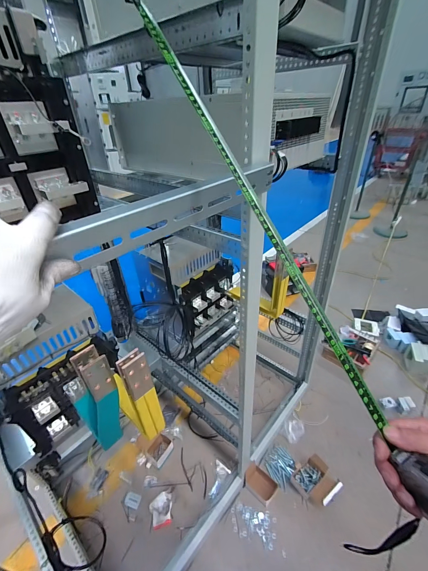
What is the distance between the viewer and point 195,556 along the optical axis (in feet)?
3.735

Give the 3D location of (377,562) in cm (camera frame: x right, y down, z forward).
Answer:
(67.7, 115.1, 109.7)

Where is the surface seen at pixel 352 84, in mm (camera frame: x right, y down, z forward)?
(483, -704, 923)

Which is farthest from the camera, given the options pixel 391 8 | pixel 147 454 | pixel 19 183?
pixel 147 454

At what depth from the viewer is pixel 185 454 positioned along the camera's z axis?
4.874 feet

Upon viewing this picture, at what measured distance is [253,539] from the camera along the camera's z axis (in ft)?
3.940

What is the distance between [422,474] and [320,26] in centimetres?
121.5

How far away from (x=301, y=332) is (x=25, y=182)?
57.72 inches

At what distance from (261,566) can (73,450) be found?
1069 mm

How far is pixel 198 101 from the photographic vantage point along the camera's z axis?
1.034ft

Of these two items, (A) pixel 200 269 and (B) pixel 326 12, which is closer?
(B) pixel 326 12

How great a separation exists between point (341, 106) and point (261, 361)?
5.187 feet

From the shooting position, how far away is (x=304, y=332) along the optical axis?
1.584 meters

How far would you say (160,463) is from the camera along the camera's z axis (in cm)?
143.5

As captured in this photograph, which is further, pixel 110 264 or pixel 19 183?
pixel 110 264

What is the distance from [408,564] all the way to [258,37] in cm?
177.1

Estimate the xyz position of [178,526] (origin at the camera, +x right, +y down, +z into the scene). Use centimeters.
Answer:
(-16.5, 112.9, 123.6)

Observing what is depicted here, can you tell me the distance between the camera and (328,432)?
159.5 cm

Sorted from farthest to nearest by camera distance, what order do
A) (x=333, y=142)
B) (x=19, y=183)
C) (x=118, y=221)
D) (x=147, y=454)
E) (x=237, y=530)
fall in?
(x=147, y=454), (x=237, y=530), (x=333, y=142), (x=19, y=183), (x=118, y=221)

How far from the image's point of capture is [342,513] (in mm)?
1258

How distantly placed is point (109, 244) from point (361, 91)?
42.46 inches

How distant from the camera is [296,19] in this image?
2.900 ft

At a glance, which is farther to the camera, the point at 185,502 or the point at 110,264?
the point at 185,502
